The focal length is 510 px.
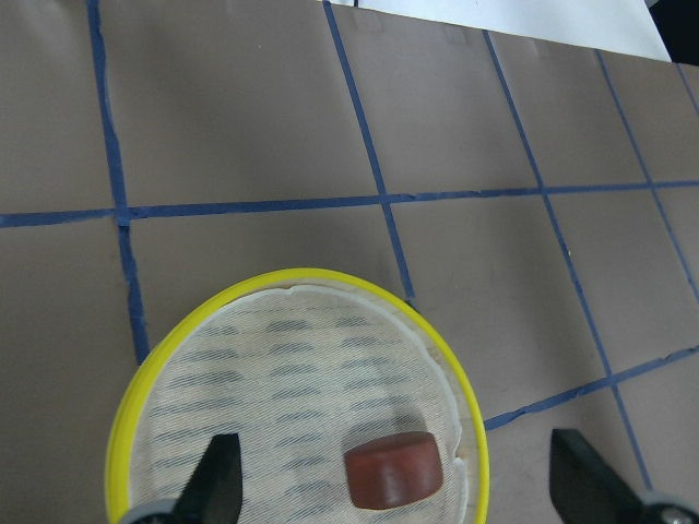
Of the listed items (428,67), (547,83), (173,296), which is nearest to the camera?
(173,296)

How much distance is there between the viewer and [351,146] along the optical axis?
0.510m

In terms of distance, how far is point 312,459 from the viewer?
320mm

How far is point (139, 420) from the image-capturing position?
0.899 ft

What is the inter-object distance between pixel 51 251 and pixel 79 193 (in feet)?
0.162

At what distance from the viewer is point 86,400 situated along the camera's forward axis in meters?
0.345

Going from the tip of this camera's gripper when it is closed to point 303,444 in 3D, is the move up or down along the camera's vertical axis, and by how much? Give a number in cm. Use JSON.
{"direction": "down", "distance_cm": 5.7}

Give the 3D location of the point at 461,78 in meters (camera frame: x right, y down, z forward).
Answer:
(0.132, -0.226, 0.616)

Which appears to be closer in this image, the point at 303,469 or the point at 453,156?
the point at 303,469

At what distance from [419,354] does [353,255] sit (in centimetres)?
14.3

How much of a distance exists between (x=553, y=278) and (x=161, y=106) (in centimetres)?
44.5

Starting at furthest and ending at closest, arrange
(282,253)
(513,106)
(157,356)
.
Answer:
(513,106) → (282,253) → (157,356)

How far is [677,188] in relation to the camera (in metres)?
0.751

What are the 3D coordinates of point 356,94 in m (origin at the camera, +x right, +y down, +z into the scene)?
(0.004, -0.179, 0.534)

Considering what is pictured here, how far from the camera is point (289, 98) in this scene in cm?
49.5

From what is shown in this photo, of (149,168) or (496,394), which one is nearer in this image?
(149,168)

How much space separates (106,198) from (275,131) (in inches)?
6.44

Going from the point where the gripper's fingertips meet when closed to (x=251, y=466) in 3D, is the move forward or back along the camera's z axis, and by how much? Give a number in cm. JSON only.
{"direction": "forward", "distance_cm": 14.0}

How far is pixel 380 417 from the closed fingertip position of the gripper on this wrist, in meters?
0.191

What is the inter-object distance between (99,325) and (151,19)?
0.282 metres

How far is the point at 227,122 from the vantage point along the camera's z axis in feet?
1.501

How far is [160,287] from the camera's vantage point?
0.388m

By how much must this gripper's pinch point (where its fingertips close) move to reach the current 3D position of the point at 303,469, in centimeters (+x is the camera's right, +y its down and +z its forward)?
(-4.3, 7.1, 15.4)

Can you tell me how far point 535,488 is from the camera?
47.9 cm

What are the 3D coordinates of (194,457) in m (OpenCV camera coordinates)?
(-0.091, 0.112, 0.291)

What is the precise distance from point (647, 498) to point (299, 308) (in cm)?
44.6

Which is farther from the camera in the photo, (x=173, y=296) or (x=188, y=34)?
(x=188, y=34)
